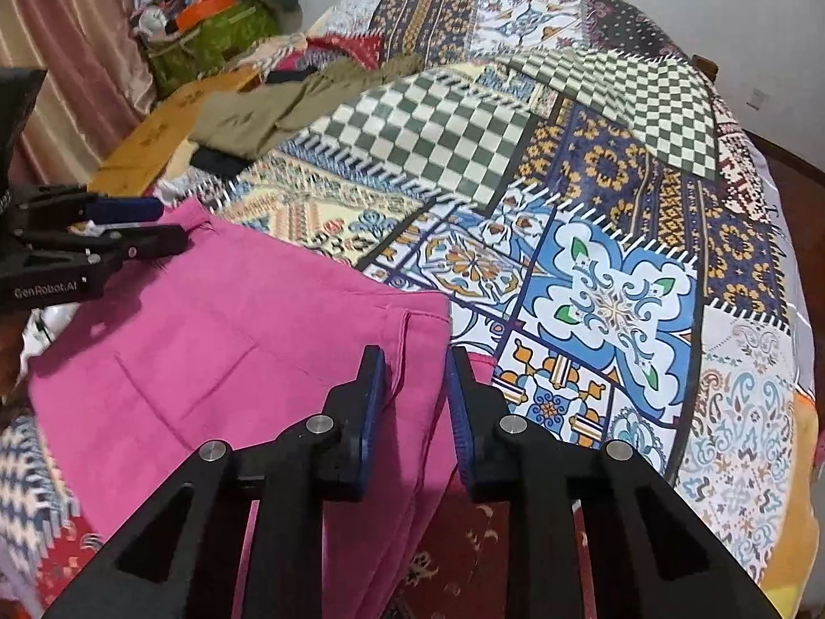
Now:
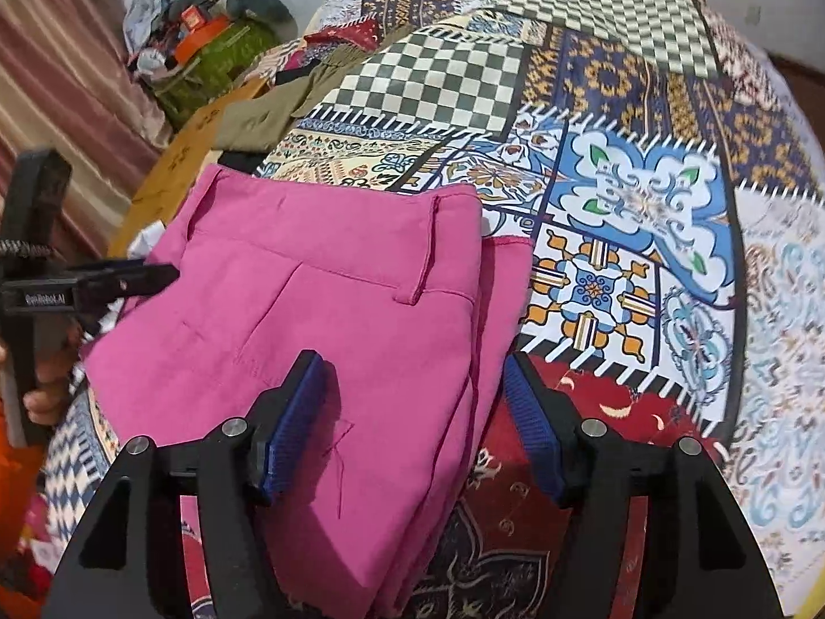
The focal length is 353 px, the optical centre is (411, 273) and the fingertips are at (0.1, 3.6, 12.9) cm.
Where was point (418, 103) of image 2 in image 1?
[408, 154]
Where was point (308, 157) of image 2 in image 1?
[284, 187]
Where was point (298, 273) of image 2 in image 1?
[251, 357]
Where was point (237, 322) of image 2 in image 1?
[181, 394]
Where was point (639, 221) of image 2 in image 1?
[605, 331]
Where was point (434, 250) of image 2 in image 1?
[402, 376]
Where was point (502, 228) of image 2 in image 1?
[471, 332]
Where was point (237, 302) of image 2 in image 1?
[183, 371]
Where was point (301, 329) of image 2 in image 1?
[246, 417]
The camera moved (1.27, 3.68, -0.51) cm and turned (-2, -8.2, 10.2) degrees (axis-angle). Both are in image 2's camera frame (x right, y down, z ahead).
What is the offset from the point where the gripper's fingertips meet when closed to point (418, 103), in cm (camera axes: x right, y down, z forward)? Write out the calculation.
Match in image 1: (408, 154)
Lens distortion: too large to triangulate
Depth by eye ≈ 26.9 cm
Right of the camera ≈ 0.6 cm
Down from the camera ≈ -14.2 cm
From the fingertips = (right, down, depth) - fingertips = (0.6, -14.2, 26.9) - (0.1, 3.6, 12.9) = (0.5, -17.8, 14.0) cm
Between the fingers? no
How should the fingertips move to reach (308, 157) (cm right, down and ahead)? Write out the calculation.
Match in image 1: (284, 187)
Lens distortion: too large to triangulate
Depth by eye ≈ 28.4 cm
Right of the camera ≈ -8.9 cm
Down from the camera ≈ -10.0 cm
From the fingertips = (right, down, depth) - fingertips = (-8.9, -10.0, 28.4) - (0.1, 3.6, 12.9) = (-9.0, -13.6, 15.5) cm
Between the fingers? no
